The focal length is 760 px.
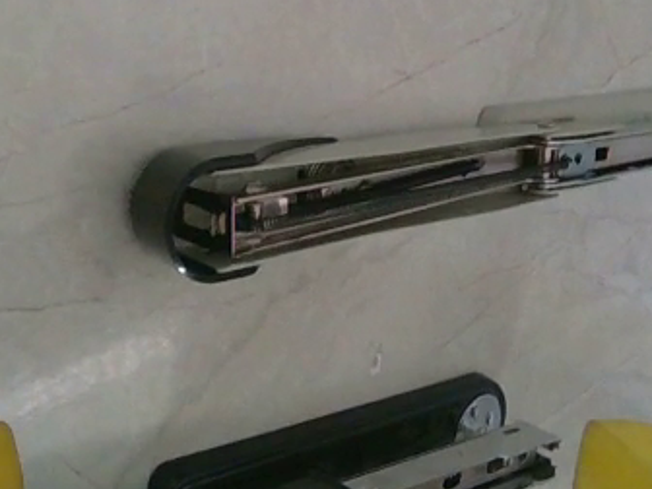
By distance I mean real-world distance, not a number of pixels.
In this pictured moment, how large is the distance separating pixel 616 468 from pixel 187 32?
0.436 feet

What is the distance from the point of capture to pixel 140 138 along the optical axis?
17.4 cm

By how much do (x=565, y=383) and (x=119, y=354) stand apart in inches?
8.97

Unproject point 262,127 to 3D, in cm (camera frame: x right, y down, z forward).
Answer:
(-1.7, -3.1, 19.8)

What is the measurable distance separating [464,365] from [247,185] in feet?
0.496

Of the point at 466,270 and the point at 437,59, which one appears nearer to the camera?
the point at 437,59

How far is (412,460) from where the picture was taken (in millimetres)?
247

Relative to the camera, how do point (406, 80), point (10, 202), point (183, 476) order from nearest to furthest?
point (10, 202), point (183, 476), point (406, 80)

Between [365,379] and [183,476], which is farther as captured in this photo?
[365,379]

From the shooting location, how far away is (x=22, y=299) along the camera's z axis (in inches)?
6.46

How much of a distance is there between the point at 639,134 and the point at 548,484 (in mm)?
165

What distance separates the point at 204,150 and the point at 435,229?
0.106m

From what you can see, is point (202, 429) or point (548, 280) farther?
point (548, 280)

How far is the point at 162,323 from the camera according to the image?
191 mm

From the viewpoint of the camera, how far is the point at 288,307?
0.721ft

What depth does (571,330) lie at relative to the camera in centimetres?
34.2

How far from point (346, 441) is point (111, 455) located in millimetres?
77

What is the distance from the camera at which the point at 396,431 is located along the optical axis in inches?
10.06

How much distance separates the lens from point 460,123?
254mm

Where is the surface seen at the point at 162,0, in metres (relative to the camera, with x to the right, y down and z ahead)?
(-0.038, -0.056, 0.169)

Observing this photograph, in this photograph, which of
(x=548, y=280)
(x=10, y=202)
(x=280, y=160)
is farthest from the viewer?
(x=548, y=280)

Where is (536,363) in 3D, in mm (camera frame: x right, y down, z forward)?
(87, 49, 326)

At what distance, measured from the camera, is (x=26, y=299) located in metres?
0.165
